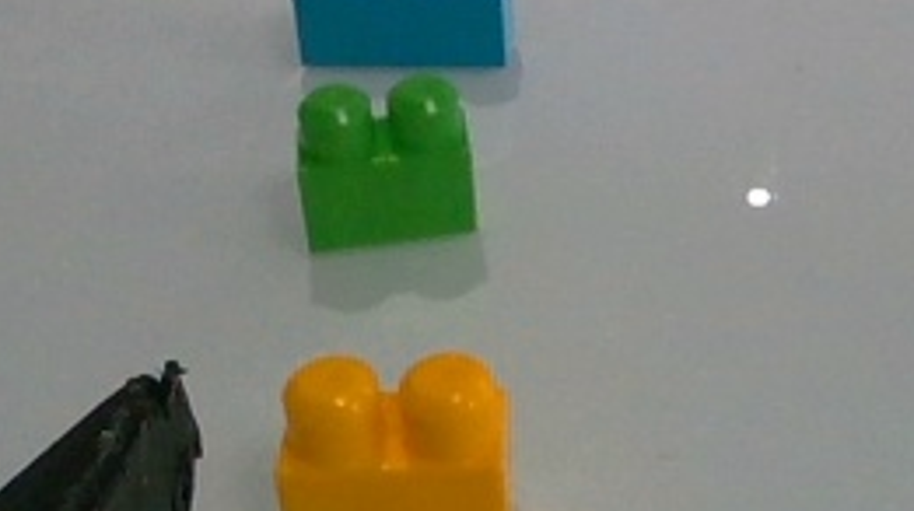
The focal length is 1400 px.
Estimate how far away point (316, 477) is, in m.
0.379
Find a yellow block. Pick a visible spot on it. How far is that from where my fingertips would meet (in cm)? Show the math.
Where the fingertips would meet: at (718, 353), depth ≈ 10.2 cm
Yellow block: at (393, 463), depth ≈ 37.8 cm
Ahead = object depth - fingertip depth = 37.8 - 10.2 = 27.6 cm
Right of the fingertips ≈ -6.3 cm
Down from the fingertips ≈ 8.8 cm
Straight-line distance = √(ahead² + right² + down²) = √(27.6² + (-6.3)² + 8.8²) = 29.6 cm
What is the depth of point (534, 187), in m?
0.565
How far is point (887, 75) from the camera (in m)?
0.639
